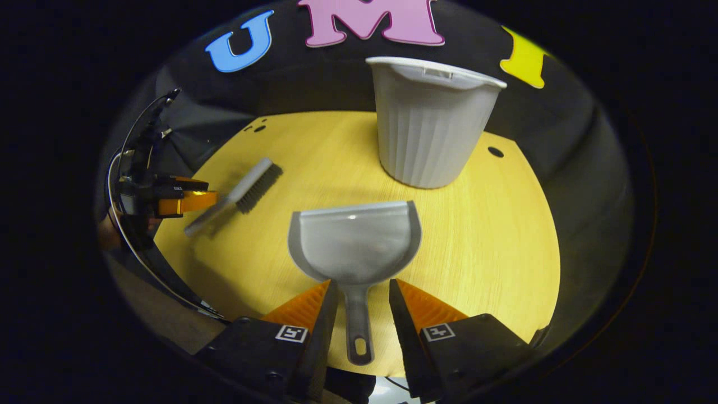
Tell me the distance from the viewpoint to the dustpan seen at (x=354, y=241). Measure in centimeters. 24.9 centimeters
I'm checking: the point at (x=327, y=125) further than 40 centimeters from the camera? yes
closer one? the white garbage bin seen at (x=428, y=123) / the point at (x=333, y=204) the white garbage bin seen at (x=428, y=123)
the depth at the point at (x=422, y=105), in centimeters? 16.6 centimeters
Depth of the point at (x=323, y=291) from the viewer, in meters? 0.126 meters
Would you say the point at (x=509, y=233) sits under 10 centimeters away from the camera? no
